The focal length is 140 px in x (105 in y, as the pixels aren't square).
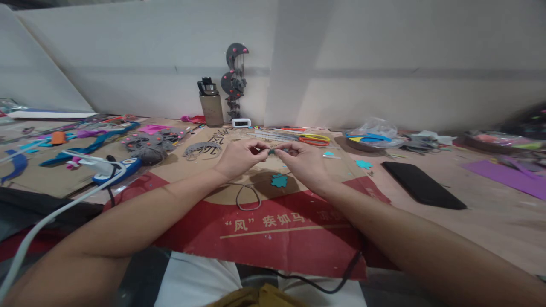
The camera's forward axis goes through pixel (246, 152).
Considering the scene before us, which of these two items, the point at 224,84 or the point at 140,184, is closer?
the point at 140,184

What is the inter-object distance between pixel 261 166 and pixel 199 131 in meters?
0.36

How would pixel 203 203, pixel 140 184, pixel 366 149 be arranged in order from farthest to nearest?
pixel 366 149 → pixel 140 184 → pixel 203 203

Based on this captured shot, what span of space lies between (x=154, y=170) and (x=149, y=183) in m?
0.06

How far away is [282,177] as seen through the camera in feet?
1.07

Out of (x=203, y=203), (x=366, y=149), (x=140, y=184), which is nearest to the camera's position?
(x=203, y=203)

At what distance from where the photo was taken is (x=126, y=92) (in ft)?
2.31

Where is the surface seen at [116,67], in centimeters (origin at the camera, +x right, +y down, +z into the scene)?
(-64.5, -55.9, 67.0)

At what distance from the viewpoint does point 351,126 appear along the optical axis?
0.63 metres

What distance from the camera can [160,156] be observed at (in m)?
0.37

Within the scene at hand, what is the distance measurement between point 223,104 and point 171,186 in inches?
20.73

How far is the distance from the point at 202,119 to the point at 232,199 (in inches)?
21.47

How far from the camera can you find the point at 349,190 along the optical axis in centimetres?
20.3

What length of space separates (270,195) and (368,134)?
1.623 ft

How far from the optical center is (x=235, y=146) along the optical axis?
24.7 cm

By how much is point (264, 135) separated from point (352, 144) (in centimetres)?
32.8

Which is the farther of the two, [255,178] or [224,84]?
[224,84]

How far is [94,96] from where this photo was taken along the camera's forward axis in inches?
28.33

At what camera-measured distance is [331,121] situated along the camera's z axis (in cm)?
60.8

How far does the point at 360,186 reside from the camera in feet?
1.02

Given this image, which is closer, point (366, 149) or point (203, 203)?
point (203, 203)

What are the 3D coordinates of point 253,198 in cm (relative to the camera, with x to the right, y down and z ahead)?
(1.5, 12.4, 27.4)

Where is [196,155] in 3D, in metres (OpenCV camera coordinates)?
(-0.152, 0.014, 0.415)
